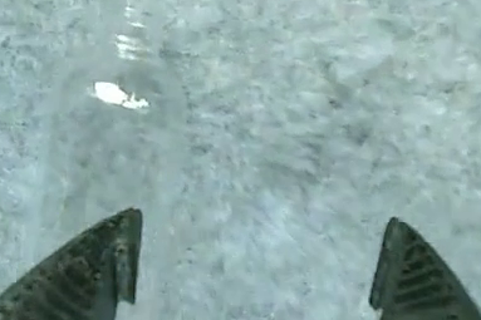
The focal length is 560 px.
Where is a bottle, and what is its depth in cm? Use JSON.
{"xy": [117, 124], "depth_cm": 19.4}
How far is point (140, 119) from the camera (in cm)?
19.2
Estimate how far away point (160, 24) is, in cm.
18.8
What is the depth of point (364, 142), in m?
0.18
